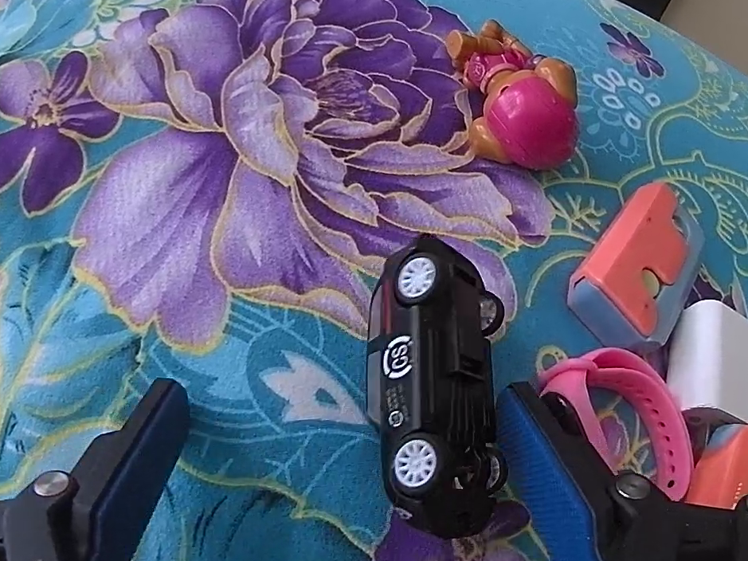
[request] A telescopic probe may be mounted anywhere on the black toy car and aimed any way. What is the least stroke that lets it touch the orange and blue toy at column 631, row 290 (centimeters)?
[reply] around 4.2 cm
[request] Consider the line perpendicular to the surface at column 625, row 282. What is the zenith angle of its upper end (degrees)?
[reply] around 1 deg
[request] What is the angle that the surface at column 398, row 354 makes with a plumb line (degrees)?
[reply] around 32 deg
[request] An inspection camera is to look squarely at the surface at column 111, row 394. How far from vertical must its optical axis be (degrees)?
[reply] around 0 deg
